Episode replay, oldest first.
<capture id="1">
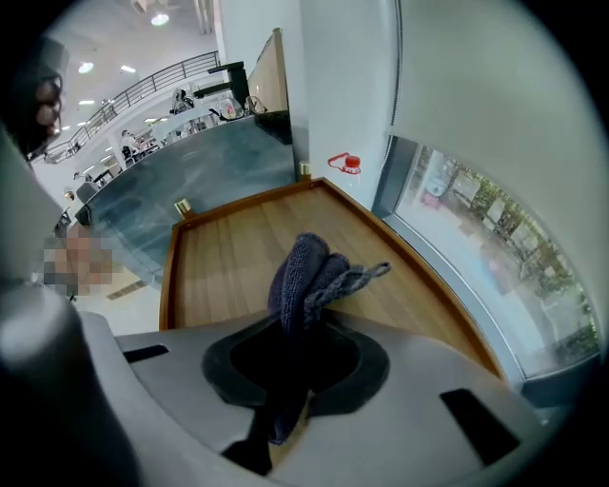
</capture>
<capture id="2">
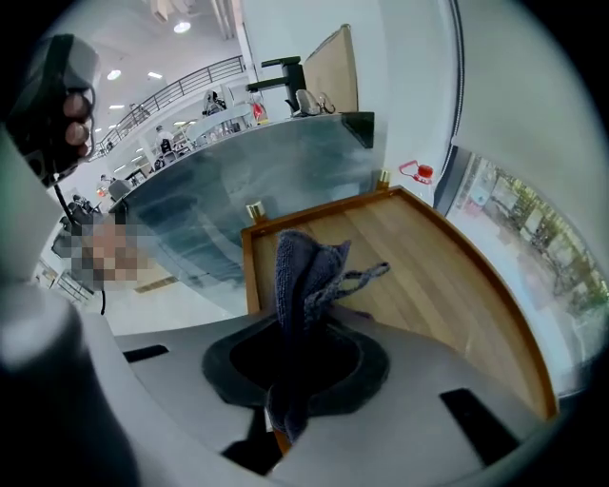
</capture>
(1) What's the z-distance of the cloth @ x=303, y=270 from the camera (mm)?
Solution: 93 millimeters.
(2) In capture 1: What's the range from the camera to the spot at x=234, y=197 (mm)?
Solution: 266 millimeters.
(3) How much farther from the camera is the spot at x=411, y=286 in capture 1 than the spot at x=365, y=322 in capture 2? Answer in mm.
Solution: 60 millimeters.
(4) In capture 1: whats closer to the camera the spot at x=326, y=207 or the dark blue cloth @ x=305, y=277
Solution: The dark blue cloth @ x=305, y=277.
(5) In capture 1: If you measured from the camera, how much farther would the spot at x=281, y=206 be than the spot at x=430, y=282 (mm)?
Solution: 110 millimeters.
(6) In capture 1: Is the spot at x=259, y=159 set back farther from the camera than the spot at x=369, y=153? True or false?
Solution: False.
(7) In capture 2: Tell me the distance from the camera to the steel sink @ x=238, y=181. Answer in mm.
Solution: 201 millimeters.
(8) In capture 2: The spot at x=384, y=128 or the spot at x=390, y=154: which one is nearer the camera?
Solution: The spot at x=384, y=128.
